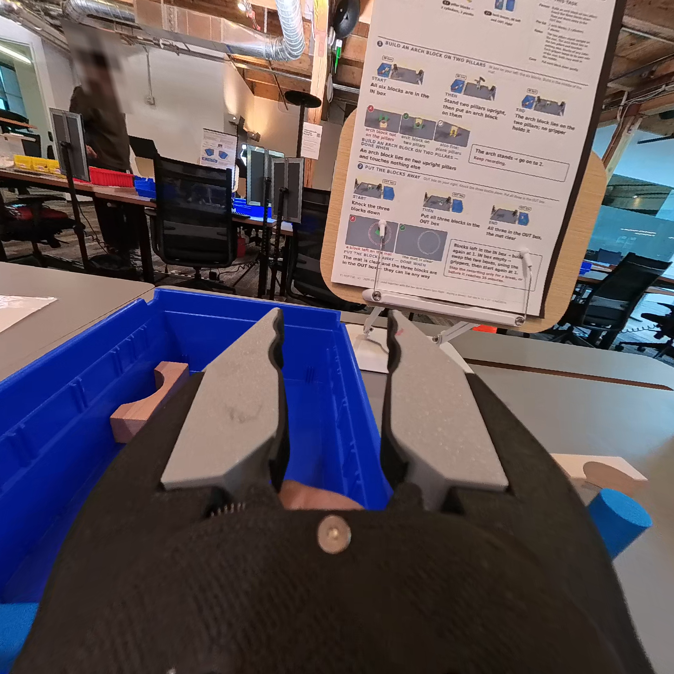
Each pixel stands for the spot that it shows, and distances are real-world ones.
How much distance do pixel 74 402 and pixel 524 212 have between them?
499 mm

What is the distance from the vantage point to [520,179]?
0.353 metres

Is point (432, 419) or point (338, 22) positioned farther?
point (338, 22)

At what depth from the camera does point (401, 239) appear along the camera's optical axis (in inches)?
14.11

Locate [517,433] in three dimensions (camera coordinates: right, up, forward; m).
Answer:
(0.046, -0.025, 0.073)

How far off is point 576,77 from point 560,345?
559mm

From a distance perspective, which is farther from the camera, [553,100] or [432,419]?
[553,100]

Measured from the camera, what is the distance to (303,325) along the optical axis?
1.155 ft

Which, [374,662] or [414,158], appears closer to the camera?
[374,662]

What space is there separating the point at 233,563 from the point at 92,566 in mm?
26

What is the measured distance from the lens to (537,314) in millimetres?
380

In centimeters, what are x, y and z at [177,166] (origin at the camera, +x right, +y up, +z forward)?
(-98.4, 105.3, 174.8)

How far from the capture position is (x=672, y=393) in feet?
1.826

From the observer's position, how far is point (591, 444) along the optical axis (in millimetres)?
366

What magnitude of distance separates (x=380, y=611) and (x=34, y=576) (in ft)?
0.791

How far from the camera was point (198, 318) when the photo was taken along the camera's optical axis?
0.333 m

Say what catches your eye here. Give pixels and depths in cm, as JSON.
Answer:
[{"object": "brown arch block", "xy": [153, 397], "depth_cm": 26.3}]

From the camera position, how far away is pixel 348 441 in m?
0.211
